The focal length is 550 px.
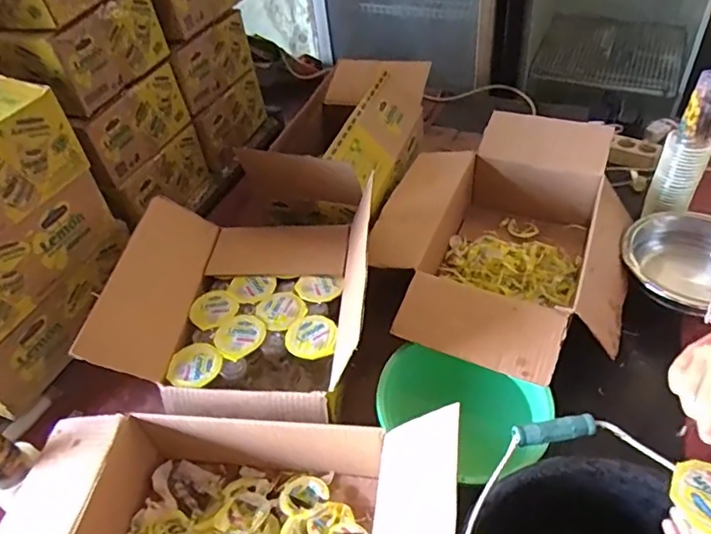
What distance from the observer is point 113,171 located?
97.5cm

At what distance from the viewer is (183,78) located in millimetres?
1093

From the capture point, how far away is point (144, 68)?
100.8 centimetres

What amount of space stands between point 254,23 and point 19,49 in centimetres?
139.3

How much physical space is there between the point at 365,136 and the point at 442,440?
629 mm

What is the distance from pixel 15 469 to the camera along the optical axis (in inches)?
27.62

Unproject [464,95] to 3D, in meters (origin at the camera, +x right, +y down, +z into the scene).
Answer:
(0.287, -0.452, 1.453)

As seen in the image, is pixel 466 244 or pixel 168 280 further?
pixel 466 244

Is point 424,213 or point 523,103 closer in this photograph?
point 424,213

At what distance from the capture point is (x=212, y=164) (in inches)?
47.91

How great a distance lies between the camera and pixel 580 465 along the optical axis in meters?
0.529

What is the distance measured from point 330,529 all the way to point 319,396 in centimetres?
16.3

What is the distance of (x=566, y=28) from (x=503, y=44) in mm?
304

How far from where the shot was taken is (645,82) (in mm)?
1524

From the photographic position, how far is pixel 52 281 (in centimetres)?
83.1

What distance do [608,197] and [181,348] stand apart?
0.738 metres

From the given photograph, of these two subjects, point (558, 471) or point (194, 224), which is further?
point (194, 224)

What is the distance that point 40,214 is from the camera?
2.563 ft

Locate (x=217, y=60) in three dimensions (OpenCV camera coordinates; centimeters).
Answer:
(-28.9, -43.3, 115.4)

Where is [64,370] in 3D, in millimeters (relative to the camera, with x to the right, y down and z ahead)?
(-470, 166, 890)

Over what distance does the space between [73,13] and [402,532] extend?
885mm

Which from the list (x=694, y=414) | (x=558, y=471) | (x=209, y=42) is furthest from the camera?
(x=209, y=42)

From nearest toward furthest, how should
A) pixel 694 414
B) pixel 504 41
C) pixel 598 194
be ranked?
pixel 694 414
pixel 598 194
pixel 504 41
